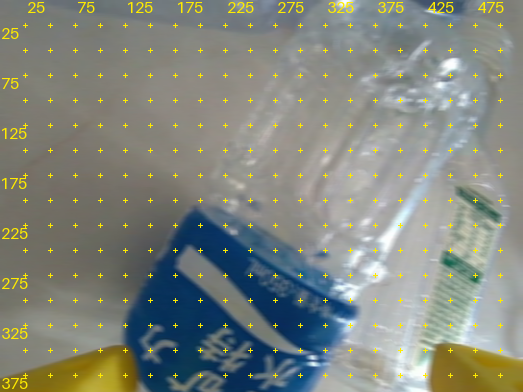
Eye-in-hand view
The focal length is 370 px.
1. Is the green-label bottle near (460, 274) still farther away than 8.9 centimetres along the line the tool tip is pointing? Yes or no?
No
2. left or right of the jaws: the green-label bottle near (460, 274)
right
